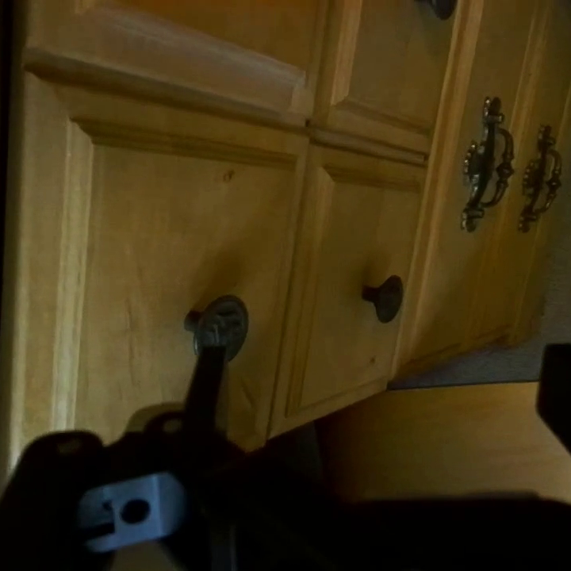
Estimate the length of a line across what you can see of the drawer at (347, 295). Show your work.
Physical span ≈ 16.8 cm
Edges: (332, 410), (367, 157)
Span in pixels = √((367 - 332)² + (410 - 157)²) = 255 px
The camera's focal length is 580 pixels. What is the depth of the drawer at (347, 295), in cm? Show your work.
Depth = focal length × physical span / span in pixels = 580 × 16.8 / 255 = 38.2 cm
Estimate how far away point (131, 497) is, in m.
0.11
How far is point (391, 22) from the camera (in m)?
0.33
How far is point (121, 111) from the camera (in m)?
0.21
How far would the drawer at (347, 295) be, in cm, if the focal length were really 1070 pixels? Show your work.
Depth = focal length × physical span / span in pixels = 1070 × 16.8 / 255 = 70.5 cm
